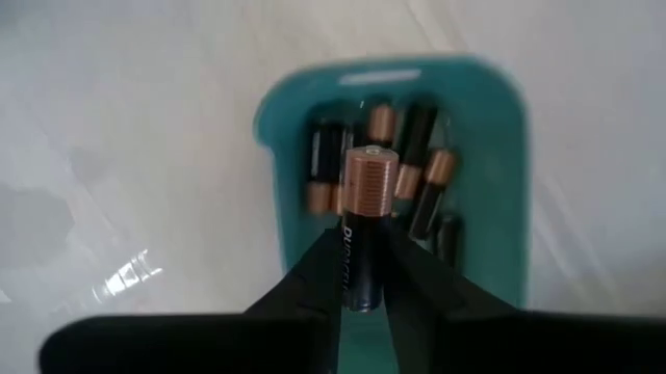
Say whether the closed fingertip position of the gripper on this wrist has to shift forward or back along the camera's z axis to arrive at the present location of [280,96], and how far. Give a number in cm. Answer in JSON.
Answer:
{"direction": "forward", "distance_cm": 2.4}

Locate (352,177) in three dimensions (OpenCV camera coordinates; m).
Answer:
(0.005, -0.003, 0.090)

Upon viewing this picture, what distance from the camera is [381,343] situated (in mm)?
201

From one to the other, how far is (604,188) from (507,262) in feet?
0.292

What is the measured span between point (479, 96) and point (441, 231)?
2.97 inches

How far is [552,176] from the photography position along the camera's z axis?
0.602ft

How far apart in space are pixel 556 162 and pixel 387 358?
14.7 cm

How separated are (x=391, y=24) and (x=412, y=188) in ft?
0.283

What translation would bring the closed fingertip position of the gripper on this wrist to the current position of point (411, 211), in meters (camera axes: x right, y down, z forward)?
(0.032, -0.005, 0.075)

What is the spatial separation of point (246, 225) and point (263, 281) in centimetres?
3.6

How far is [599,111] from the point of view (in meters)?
0.175

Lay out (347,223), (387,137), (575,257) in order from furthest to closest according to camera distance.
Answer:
(575,257) → (387,137) → (347,223)

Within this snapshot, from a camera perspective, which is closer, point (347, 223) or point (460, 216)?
point (347, 223)

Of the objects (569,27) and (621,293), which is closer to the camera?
(569,27)

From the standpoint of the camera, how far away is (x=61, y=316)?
0.734 feet

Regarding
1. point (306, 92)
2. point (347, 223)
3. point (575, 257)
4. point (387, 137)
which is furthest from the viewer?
point (575, 257)

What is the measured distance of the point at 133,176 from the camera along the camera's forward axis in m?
0.201

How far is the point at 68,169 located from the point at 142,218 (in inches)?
2.11

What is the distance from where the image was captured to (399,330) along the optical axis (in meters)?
0.083

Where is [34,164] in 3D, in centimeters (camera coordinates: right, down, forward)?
(-18.3, -1.4, 20.5)

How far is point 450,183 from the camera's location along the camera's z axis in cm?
18.1

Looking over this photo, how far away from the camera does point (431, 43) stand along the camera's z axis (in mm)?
175

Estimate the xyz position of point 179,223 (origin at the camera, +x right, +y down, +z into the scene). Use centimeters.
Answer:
(-9.3, 2.3, 20.5)

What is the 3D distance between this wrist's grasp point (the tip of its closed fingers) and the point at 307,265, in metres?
0.037

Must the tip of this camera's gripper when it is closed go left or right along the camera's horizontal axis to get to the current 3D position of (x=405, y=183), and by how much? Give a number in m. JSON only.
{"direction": "right", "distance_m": 0.027}

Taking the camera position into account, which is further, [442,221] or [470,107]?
[442,221]

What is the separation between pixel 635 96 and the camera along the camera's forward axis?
173 mm
